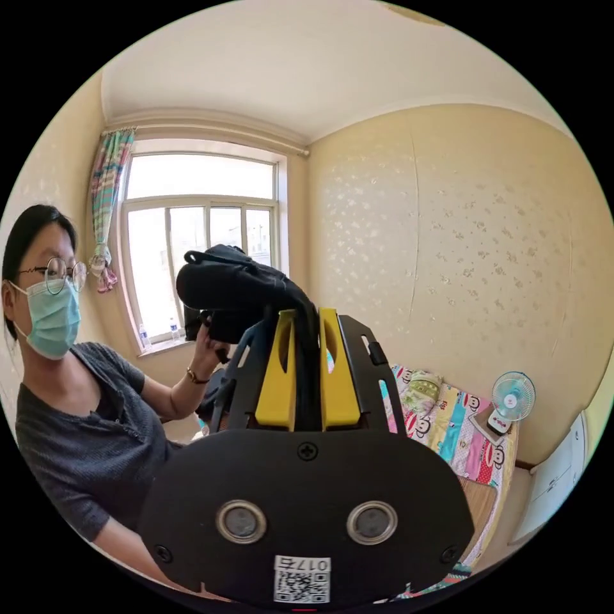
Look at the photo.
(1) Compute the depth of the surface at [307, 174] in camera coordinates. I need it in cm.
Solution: 220.0 centimetres
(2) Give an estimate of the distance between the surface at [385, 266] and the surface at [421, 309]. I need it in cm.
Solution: 56.5 centimetres
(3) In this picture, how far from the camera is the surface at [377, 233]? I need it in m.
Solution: 1.680 metres
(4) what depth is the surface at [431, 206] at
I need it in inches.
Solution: 46.3 inches
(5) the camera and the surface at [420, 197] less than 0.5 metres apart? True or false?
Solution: False
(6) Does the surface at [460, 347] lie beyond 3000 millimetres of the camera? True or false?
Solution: False
